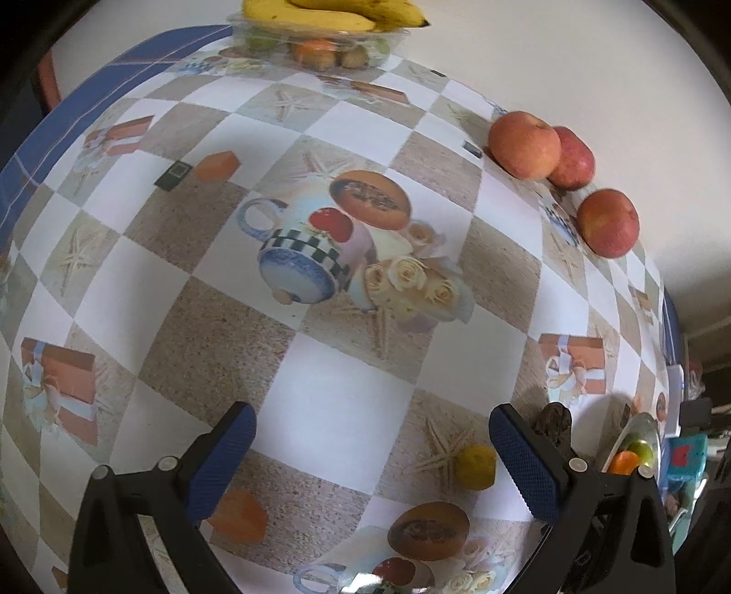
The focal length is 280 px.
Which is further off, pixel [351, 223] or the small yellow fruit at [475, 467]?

Pixel [351, 223].

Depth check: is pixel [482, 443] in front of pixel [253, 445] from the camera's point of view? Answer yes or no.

No.

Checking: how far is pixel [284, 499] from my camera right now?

10.9 centimeters.

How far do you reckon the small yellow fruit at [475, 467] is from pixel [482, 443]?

2.7 centimeters.

